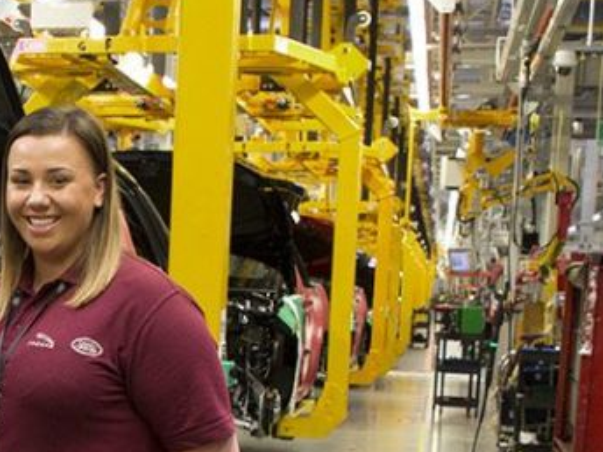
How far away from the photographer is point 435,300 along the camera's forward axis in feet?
86.1

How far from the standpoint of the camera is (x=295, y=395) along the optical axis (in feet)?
21.1

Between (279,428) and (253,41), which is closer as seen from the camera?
(253,41)

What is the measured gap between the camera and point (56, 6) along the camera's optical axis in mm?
4501

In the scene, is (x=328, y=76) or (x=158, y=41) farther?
(x=328, y=76)

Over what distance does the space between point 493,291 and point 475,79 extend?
428 centimetres

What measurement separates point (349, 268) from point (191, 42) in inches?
145

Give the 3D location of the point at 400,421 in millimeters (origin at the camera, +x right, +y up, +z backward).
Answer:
(756, -1581, -9872)

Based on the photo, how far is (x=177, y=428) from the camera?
177 centimetres

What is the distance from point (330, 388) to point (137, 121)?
189cm

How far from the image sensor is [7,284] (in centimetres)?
192

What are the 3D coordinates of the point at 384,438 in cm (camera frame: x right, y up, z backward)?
(57, -155, -883)

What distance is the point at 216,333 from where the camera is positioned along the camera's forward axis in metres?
4.19

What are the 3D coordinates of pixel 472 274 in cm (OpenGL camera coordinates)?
(282, -83, -2136)

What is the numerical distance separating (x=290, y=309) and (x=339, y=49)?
1.42 meters

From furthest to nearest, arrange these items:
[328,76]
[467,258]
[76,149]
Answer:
[467,258] → [328,76] → [76,149]

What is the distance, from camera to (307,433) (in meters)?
6.60

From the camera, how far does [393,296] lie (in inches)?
480

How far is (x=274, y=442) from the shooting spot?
8318mm

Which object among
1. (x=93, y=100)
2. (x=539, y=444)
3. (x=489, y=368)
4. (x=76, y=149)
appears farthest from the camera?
(x=489, y=368)

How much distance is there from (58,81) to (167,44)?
1.80ft

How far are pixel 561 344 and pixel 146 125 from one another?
2687mm
